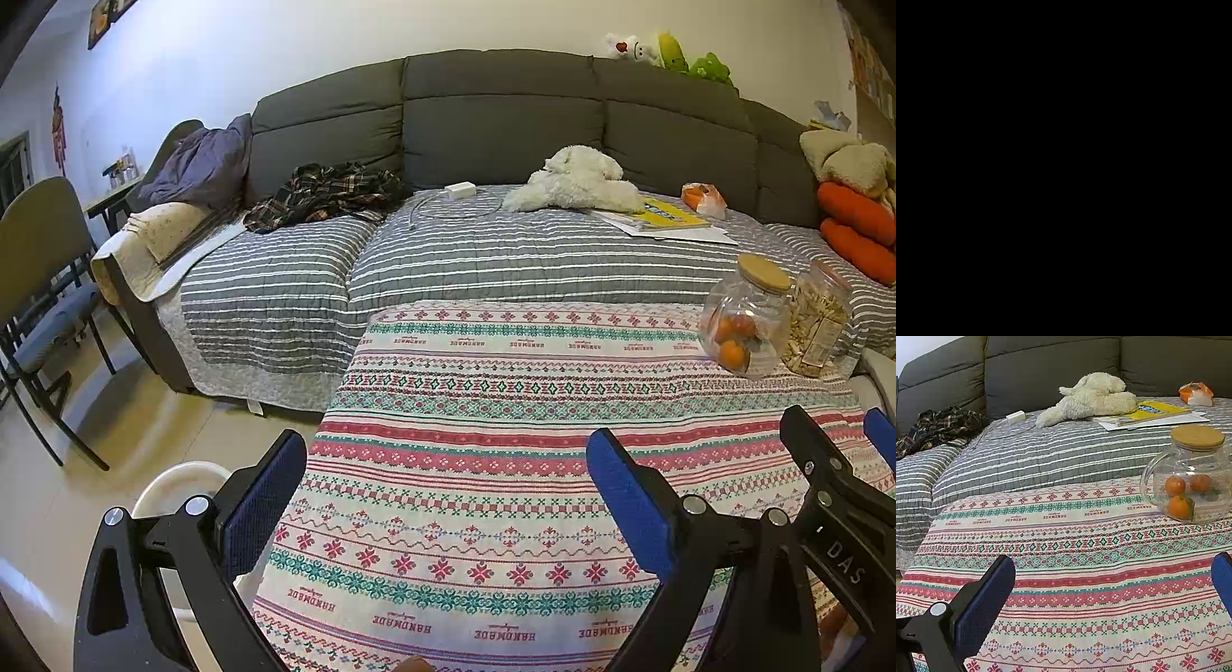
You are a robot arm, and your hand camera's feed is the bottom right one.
> Of the sofa @ (1079, 453) and the table @ (1118, 603), which is a longer way from the camera? Tell me briefly.
The sofa, I'd say.
> Of the surface at (1175, 651) and the surface at (1184, 481), which is a longer way from the camera? Tell me briefly.
The surface at (1184, 481), I'd say.
> Of the surface at (1198, 419) and the surface at (1173, 563), which is a longer way from the camera? Tell me briefly.
The surface at (1198, 419), I'd say.
> Of the surface at (1037, 363) and the surface at (1088, 605), which is a longer way from the camera? Tell me briefly.
The surface at (1037, 363), I'd say.
> Range to the surface at (1096, 427) in centimeters? Tell me briefly.
Maybe 56.6cm.
> How far apart, point to point, are the table @ (1118, 603) and the surface at (1088, 605) in centimeters? Tell me briefly.
About 3.6cm.
> How long would a straight line from the surface at (1175, 651) to the sofa @ (1079, 453) be in centimeters? Tell me briefly.
40.7cm or so.
> For the log: distance between the surface at (1037, 363) and the surface at (1096, 427) in centimeters? Answer in a sentence.
The distance is about 52.9cm.
